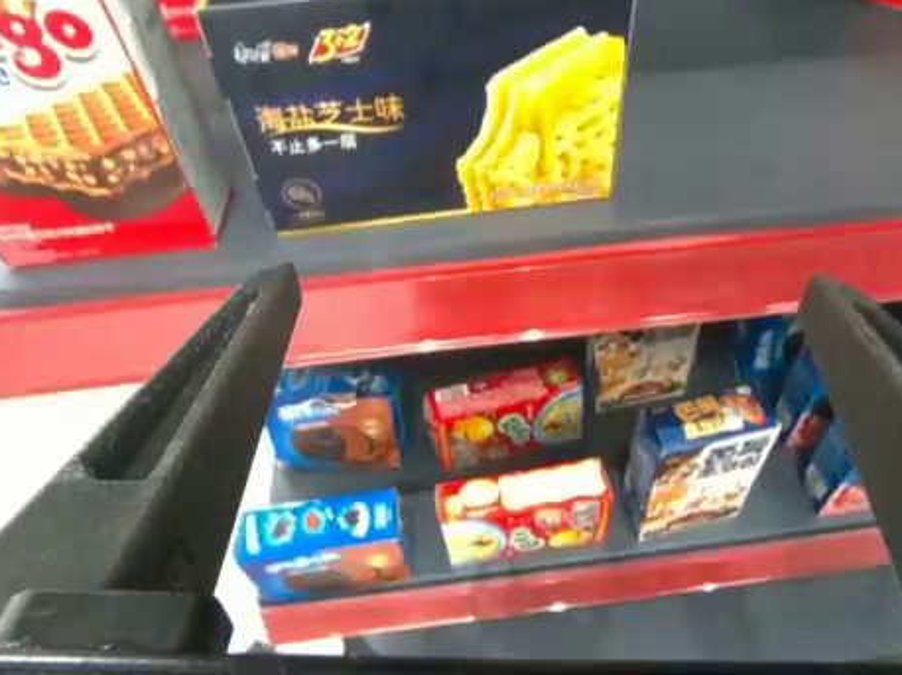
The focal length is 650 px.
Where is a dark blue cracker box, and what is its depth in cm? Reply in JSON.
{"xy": [422, 81], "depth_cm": 24.0}
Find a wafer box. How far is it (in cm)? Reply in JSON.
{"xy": [28, 75], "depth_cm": 21.7}
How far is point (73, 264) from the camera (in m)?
0.271
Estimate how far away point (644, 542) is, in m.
0.558
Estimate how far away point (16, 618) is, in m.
0.061
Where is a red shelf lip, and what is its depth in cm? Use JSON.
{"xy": [731, 274], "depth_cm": 28.8}
